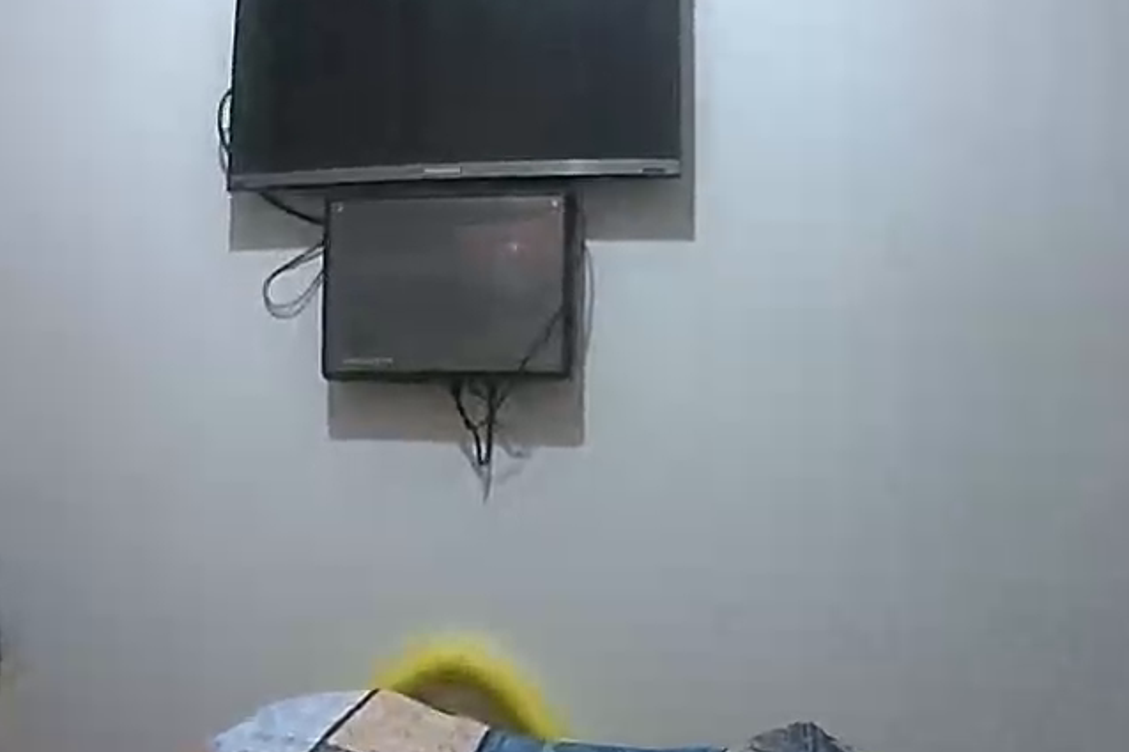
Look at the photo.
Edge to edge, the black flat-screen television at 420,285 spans 38.9 cm.
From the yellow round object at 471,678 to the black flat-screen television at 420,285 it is 64.2 cm.
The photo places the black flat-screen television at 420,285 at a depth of 163.8 cm.
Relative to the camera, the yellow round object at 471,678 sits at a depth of 179.6 cm.
